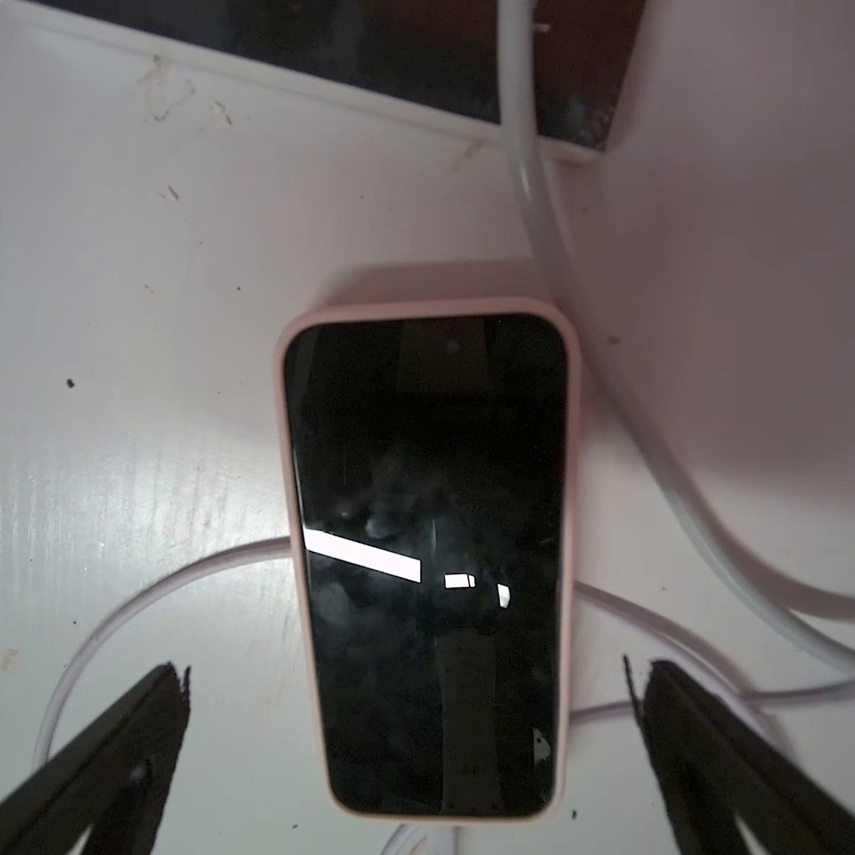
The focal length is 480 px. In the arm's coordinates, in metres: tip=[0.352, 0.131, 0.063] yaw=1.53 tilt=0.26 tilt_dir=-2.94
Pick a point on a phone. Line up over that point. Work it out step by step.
Phone: pixel (426, 396)
Spot straight below the gripper: (417, 582)
Error right in the image ≈ 0.002 m
Error up in the image ≈ 0.049 m
Image right, in the arm's axes = (cos(yaw), sin(yaw)) = (cos(1.53), sin(1.53)) = (0.041, 0.999)
Image up, in the arm's axes = (-sin(yaw), cos(yaw)) = (-0.999, 0.041)
Move = error right * image right + error up * image up = 0.002 * (0.041, 0.999) + 0.049 * (-0.999, 0.041) = (-0.049, 0.004) m
Target = tip + move = (0.352, 0.131) + (-0.049, 0.004) = (0.303, 0.135) m
Length of the move = sqrt((-0.049)^2 + 0.004^2) = 0.049 m
Lined up before moving (within 0.02 m)? 0.049 >= 0.02, so no
